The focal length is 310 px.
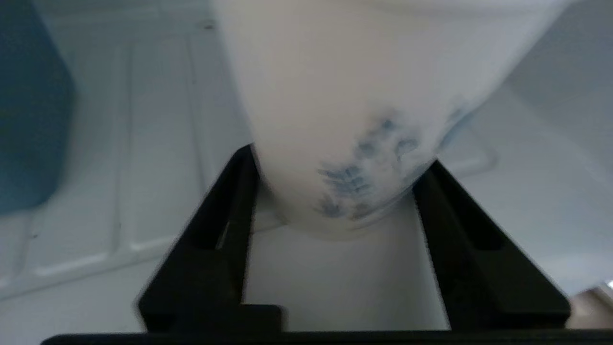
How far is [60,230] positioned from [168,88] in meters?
0.07

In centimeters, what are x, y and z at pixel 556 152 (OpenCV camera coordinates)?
(11.3, -0.9, 14.1)

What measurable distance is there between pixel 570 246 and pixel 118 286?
16.5 centimetres

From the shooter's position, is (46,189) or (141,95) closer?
(46,189)

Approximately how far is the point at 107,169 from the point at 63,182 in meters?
0.02

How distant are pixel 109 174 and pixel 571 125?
19.6 centimetres

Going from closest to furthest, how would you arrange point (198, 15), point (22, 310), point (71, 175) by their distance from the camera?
point (22, 310), point (71, 175), point (198, 15)

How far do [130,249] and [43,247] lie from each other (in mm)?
29

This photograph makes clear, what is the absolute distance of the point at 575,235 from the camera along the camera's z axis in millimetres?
122

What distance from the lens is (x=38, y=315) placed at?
0.10 meters

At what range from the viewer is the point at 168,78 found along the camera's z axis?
0.15m

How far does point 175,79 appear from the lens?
152 mm

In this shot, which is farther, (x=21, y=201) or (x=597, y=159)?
(x=597, y=159)

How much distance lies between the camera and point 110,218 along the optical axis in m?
0.11

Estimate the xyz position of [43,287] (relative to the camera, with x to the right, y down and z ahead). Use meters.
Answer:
(-0.085, 0.037, 0.098)

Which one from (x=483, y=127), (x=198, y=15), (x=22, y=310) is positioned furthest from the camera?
(x=198, y=15)

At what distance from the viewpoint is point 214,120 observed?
0.14m

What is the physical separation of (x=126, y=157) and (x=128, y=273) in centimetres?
4.9

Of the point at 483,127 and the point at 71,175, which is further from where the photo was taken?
the point at 483,127

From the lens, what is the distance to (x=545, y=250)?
11.8 cm

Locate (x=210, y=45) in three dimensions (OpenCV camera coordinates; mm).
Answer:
(-52, -67, 165)

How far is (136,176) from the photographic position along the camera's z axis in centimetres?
12.3

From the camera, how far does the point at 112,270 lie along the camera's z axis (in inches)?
4.05
